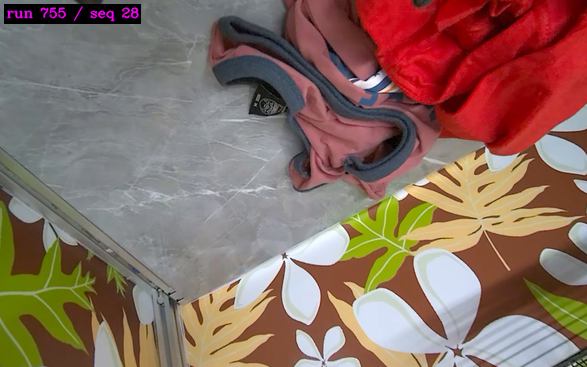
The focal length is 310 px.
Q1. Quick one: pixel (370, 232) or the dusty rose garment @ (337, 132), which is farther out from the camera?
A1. It's pixel (370, 232).

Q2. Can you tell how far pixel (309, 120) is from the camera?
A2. Around 321 millimeters.

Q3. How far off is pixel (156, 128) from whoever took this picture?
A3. I'd estimate 285 millimeters.

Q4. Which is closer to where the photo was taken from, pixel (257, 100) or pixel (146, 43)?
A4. Pixel (146, 43) sits closer.

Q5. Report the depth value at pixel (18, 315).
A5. 260 millimeters.

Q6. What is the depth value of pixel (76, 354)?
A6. 311 millimeters from the camera.

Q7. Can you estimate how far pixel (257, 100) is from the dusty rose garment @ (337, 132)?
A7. ~86 millimeters

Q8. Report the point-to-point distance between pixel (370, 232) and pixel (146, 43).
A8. Close to 458 millimeters.

